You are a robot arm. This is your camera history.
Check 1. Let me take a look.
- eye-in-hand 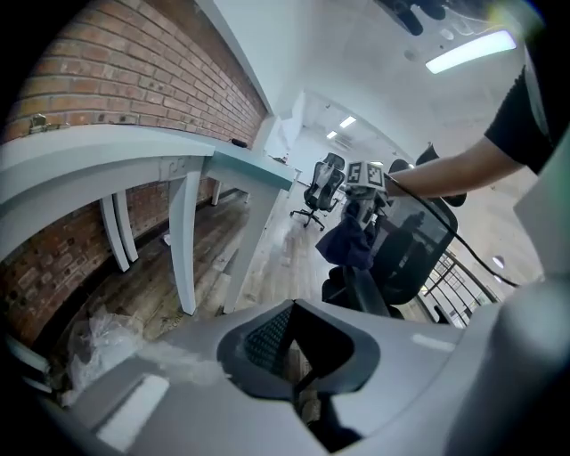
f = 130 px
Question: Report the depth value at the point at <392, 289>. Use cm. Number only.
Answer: 52.5

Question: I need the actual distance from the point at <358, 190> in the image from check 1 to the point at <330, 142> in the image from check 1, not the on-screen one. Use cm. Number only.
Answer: 540.7

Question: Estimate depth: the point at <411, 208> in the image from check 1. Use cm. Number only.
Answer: 42.4

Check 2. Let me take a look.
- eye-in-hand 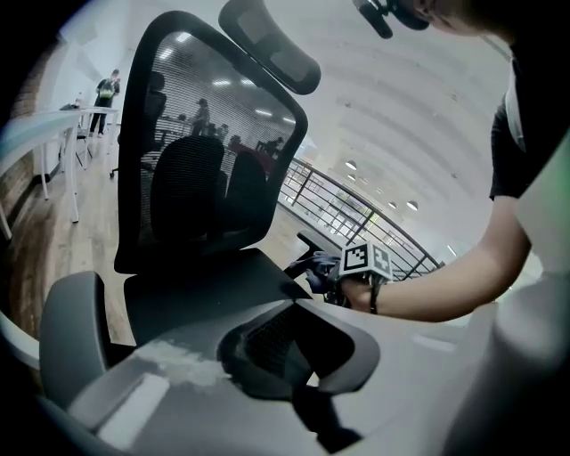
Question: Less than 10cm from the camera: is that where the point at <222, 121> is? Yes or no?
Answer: no

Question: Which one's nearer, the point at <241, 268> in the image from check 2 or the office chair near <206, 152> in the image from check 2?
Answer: office chair near <206, 152> in the image from check 2

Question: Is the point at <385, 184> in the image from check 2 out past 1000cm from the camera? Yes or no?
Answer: no

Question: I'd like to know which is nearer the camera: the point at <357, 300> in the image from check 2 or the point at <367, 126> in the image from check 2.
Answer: point at <357, 300> in the image from check 2

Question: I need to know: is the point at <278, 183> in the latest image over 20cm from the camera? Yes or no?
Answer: yes

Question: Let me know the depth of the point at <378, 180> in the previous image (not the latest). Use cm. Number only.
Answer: 28.7

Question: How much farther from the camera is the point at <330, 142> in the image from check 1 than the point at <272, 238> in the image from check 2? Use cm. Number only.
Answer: 273.4

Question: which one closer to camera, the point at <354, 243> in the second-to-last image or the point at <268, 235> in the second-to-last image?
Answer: point at <354, 243> in the second-to-last image

